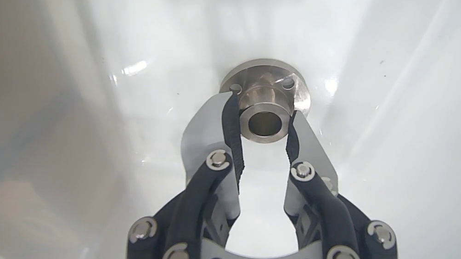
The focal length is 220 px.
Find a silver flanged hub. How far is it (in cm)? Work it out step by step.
Pixel: (269, 88)
Edge pixels: (240, 112), (303, 79)
Size in the image = sqrt((303 - 240)**2 + (112 - 79)**2) = 71 px
Physical size ~ 4.0 cm
Distance from the camera = focal length * physical size / size in the image = 220 * 4.0 / 71 = 12.4 cm
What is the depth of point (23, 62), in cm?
9.1
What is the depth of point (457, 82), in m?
0.134
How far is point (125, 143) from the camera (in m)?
0.156
